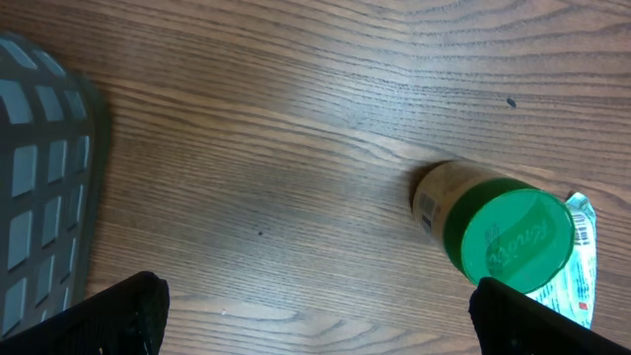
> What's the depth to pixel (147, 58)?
0.225 metres
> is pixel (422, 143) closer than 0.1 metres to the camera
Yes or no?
no
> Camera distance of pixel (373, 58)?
0.232 metres
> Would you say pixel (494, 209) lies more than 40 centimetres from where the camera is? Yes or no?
no
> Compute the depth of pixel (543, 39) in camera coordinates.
0.234 metres
